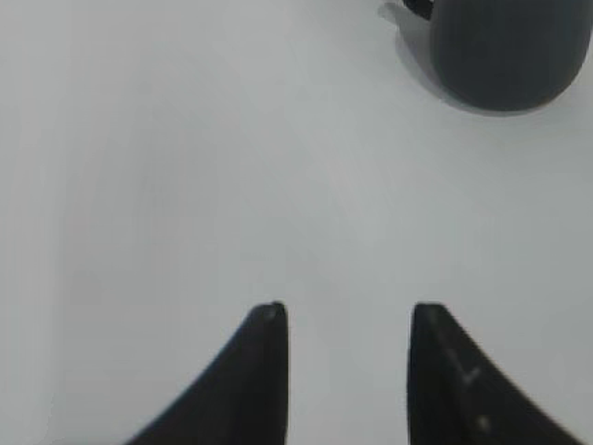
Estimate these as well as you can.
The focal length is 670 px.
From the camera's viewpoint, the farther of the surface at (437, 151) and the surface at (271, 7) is the surface at (271, 7).
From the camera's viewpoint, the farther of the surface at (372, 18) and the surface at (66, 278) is the surface at (372, 18).
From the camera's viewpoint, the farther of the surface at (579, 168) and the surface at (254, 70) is the surface at (254, 70).
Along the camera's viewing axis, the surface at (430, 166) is 36.1 centimeters out.
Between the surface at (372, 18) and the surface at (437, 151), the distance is 12.7 centimeters.
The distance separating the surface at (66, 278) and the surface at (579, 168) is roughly 26.8 centimeters.
